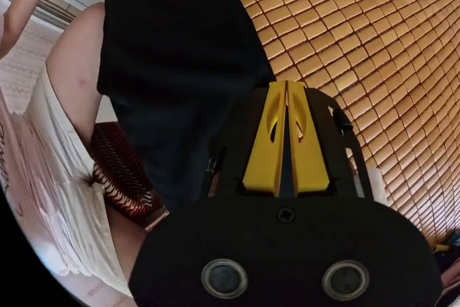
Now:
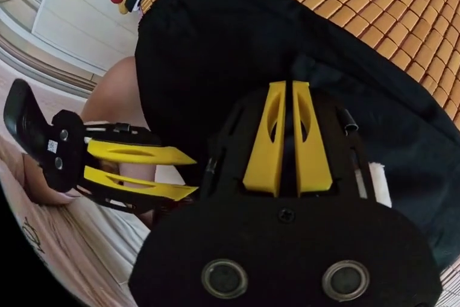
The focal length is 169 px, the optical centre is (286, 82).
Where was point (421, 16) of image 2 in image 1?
[330, 30]
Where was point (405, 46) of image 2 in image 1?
[294, 52]
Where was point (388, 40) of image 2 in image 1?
[279, 43]
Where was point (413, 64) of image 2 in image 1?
[294, 69]
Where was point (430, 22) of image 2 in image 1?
[337, 38]
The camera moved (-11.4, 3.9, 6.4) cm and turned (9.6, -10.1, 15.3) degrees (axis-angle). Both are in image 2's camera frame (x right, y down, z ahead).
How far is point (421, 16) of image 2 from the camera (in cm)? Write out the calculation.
Match in image 1: (330, 30)
Lens distortion: too large to triangulate
Depth ≈ 20.8 cm
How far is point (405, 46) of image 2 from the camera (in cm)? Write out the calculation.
Match in image 1: (294, 52)
Lens distortion: too large to triangulate
Depth ≈ 19.8 cm
